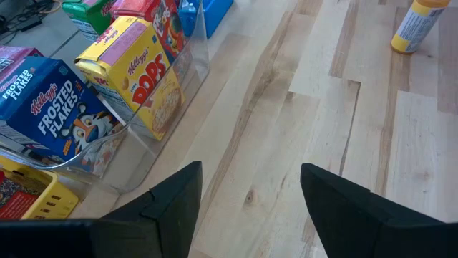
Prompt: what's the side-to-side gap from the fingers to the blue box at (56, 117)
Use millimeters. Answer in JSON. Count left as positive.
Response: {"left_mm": 173}

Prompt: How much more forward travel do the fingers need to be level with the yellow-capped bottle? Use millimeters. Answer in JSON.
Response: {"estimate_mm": 229}

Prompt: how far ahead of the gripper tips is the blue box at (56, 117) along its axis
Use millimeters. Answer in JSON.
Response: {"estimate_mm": 107}

